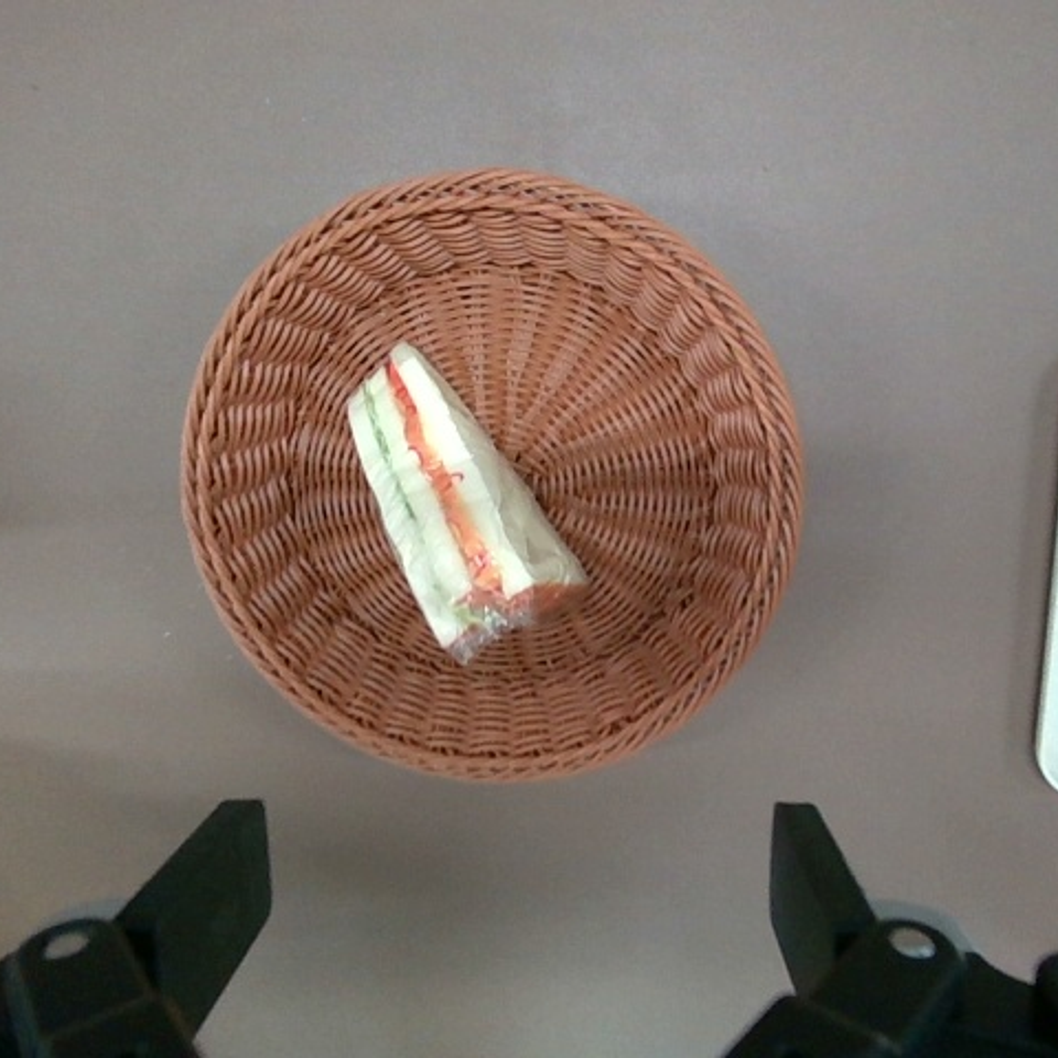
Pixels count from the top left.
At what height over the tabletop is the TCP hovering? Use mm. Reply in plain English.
I'd estimate 305 millimeters.
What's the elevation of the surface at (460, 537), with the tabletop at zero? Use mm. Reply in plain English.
Its height is 111 millimeters.
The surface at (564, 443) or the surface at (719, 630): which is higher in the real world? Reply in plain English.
The surface at (719, 630) is higher.
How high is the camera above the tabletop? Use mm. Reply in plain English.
It's 449 millimeters up.
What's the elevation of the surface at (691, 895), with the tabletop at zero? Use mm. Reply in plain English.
Its height is 0 millimeters.
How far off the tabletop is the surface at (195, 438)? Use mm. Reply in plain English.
Its height is 55 millimeters.
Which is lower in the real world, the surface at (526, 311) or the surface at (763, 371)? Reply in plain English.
It's the surface at (526, 311).
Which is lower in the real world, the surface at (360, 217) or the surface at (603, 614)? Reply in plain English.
The surface at (603, 614) is lower.
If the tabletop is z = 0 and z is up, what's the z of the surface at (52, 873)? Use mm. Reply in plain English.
It's 0 millimeters up.
